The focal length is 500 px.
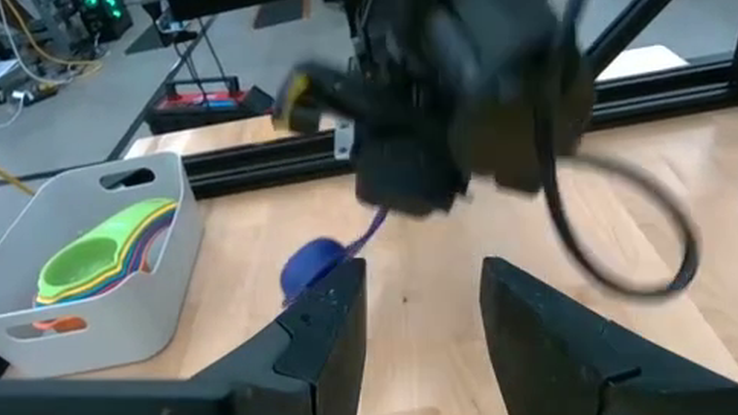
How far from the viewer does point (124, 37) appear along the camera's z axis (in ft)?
14.53

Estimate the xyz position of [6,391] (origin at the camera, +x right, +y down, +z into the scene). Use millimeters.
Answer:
(-26, 13, 36)

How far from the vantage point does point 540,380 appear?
7.5 cm

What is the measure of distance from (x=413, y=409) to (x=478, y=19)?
23.8 centimetres

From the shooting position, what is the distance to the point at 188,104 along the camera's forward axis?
6.215 ft

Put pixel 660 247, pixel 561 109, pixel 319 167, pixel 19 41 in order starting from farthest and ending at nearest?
pixel 19 41 → pixel 319 167 → pixel 660 247 → pixel 561 109

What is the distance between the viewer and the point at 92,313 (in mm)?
344

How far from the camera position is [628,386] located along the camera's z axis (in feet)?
0.18

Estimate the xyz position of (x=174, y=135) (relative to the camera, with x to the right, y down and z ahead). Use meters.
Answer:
(-0.272, -0.102, 0.695)

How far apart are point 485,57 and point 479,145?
3.5cm

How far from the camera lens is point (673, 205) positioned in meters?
0.39

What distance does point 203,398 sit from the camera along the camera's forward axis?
0.117 ft

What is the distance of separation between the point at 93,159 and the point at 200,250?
2562mm

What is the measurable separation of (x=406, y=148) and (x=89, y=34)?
4.84m

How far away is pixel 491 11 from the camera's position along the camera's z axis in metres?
0.18

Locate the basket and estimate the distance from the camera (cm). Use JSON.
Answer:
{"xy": [137, 322], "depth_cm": 36.4}

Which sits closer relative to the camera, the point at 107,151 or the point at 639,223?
the point at 639,223

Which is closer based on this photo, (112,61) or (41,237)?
(41,237)
